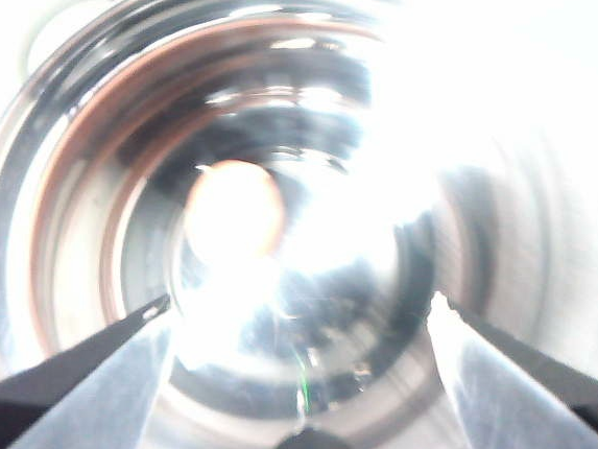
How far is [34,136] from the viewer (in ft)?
0.675

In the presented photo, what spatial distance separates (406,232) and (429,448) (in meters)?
0.195

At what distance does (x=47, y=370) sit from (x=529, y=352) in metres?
0.078

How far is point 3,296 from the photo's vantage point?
19.4 centimetres

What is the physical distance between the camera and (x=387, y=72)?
225mm

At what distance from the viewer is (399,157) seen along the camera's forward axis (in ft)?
0.893

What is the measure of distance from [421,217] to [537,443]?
0.742ft

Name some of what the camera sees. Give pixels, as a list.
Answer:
- small reddish-brown egg (236, 210)

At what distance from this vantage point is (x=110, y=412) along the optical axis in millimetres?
66

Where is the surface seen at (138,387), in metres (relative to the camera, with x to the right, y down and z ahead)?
(-0.029, 0.030, 0.087)

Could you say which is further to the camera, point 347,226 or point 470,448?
point 347,226

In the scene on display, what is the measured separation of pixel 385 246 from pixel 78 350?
224mm

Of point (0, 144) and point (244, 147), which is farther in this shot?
point (244, 147)

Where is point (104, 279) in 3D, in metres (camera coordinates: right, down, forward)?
(-0.102, 0.029, 0.251)

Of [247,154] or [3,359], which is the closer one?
[3,359]

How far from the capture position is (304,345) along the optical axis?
27.5 cm

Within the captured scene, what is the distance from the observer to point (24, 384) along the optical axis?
0.066 meters

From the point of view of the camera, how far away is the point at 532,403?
0.062 metres
